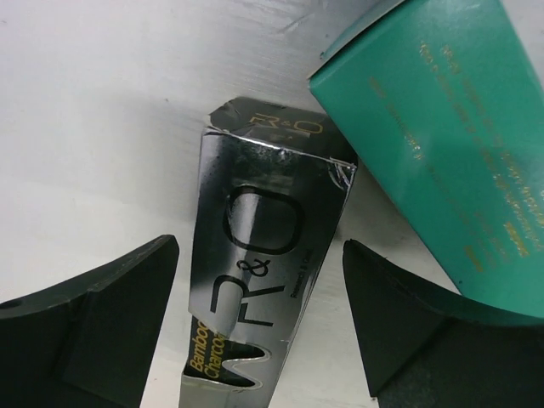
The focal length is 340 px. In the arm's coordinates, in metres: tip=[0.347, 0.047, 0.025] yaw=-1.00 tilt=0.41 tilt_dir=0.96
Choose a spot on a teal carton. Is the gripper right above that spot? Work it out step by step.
Teal carton: at (441, 144)
Going straight down, the gripper lands at: (259, 246)
Offset right in the picture ≈ 0.054 m
Offset up in the picture ≈ 0.062 m
Picture right, in the arm's axes = (cos(yaw), sin(yaw)) = (cos(-1.00), sin(-1.00)) = (0.540, -0.841)
Picture up, in the arm's axes = (-sin(yaw), cos(yaw)) = (0.841, 0.540)
Move = offset right · picture right + offset up · picture up = 0.054 · (0.540, -0.841) + 0.062 · (0.841, 0.540) = (0.081, -0.012) m
Target = tip + move = (0.347, 0.047) + (0.081, -0.012) = (0.428, 0.035) m
Length of the move = √(0.081² + (-0.012)²) = 0.082 m
Lined up (within 0.02 m)? 0.082 ≥ 0.02, so no
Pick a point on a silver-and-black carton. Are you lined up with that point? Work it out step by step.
Silver-and-black carton: at (256, 289)
Going straight down, the gripper lands at: (259, 246)
Offset right in the picture ≈ 0.006 m
Offset up in the picture ≈ 0.003 m
Picture right, in the arm's axes = (cos(yaw), sin(yaw)) = (cos(-1.00), sin(-1.00)) = (0.540, -0.841)
Picture up, in the arm's axes = (-sin(yaw), cos(yaw)) = (0.841, 0.540)
Move = offset right · picture right + offset up · picture up = 0.006 · (0.540, -0.841) + 0.003 · (0.841, 0.540) = (0.006, -0.003) m
Target = tip + move = (0.347, 0.047) + (0.006, -0.003) = (0.353, 0.044) m
Length of the move = √(0.006² + (-0.003)²) = 0.007 m
Lined up (within 0.02 m)? 0.007 < 0.02, so yes
